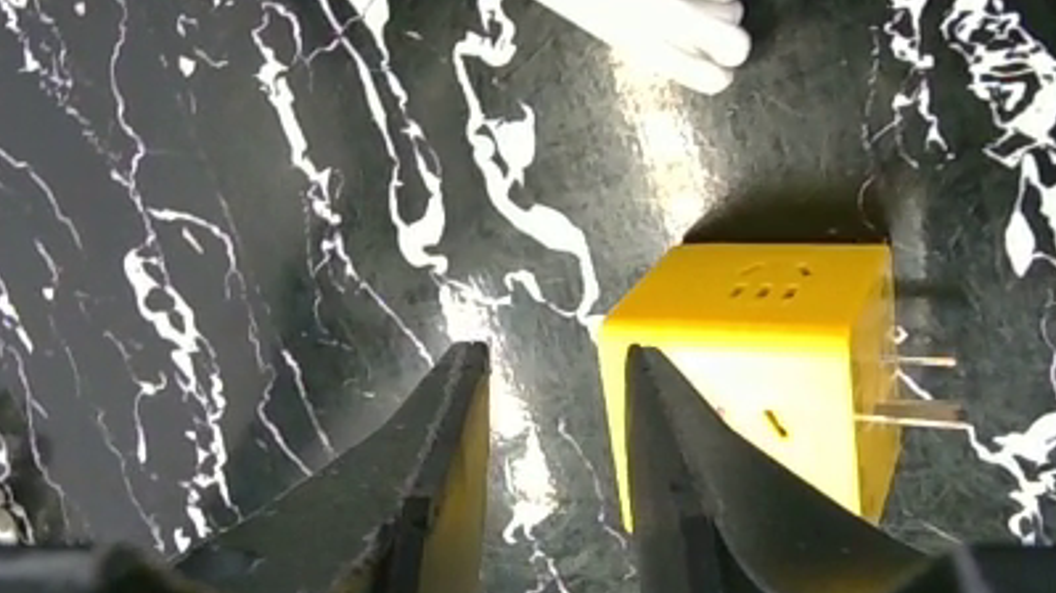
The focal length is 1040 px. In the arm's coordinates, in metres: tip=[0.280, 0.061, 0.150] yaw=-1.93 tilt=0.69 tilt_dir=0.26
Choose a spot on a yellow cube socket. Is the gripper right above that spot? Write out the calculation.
Yellow cube socket: at (776, 332)
Spot straight below the gripper: (794, 150)
Offset right in the image: about 0.011 m
Offset up in the image: about -0.027 m
Image right, in the arm's axes = (cos(yaw), sin(yaw)) = (cos(-1.93), sin(-1.93)) = (-0.352, -0.936)
Image up, in the arm's axes = (-sin(yaw), cos(yaw)) = (0.936, -0.352)
Move = offset right * image right + offset up * image up = 0.011 * (-0.352, -0.936) + (-0.027) * (0.936, -0.352) = (-0.029, -0.001) m
Goal = tip + move = (0.280, 0.061) + (-0.029, -0.001) = (0.251, 0.060) m
Distance to move = sqrt((-0.029)^2 + (-0.001)^2) = 0.029 m
Lined up (within 0.02 m)? 0.029 >= 0.02, so no
